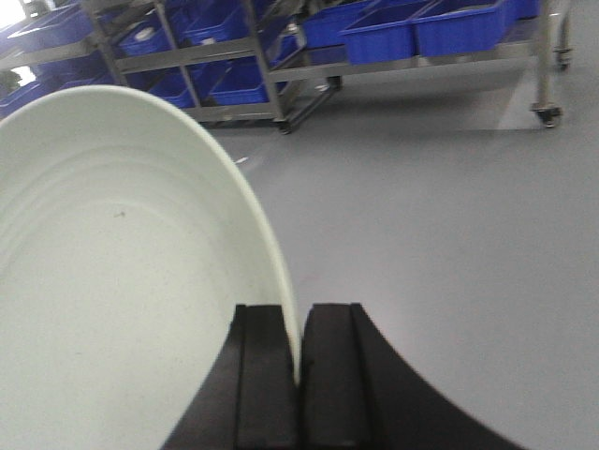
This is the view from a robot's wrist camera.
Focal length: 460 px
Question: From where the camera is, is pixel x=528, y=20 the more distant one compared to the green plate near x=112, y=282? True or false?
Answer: true

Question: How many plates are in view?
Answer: There is one plate in view.

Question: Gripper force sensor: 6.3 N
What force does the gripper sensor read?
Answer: The gripper force sensor reads 6.3 N.

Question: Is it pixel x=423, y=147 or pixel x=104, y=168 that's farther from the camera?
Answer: pixel x=423, y=147

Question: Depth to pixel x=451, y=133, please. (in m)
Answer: 2.25 m

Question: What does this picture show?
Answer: It shows a dark gripper at the edge of a pale plate, with a grey floor and wheeled metal racks of blue bins beyond.

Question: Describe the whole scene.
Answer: A pale, smooth plate or shallow dish is close to the camera on the left, with the dark fingers of a gripper at its edge. Behind it is a wide stretch of plain grey floor. Blue bins sit on metal racks with wheels in the background.

